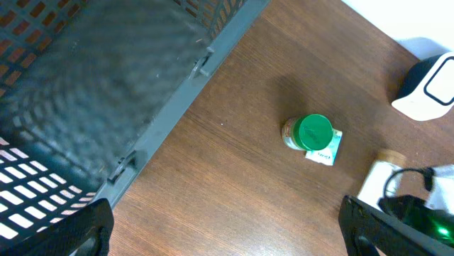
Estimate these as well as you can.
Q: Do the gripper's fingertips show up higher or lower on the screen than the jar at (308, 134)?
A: lower
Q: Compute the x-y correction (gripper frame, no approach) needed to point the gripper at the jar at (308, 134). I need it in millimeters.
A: right 142 mm, down 116 mm
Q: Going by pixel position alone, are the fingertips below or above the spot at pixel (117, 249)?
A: above
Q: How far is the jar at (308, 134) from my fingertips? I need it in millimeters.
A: 343 mm
